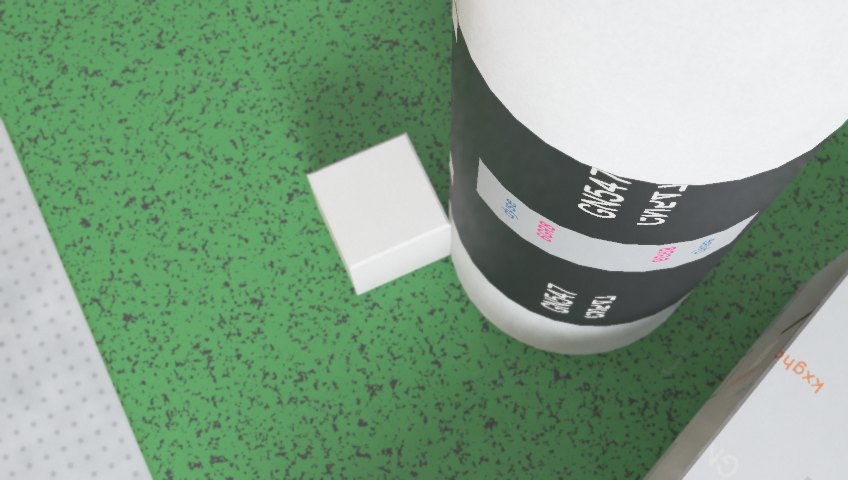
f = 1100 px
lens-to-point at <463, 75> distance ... 7.9 inches
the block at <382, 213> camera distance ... 12.0 inches
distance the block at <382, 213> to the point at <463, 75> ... 4.3 inches
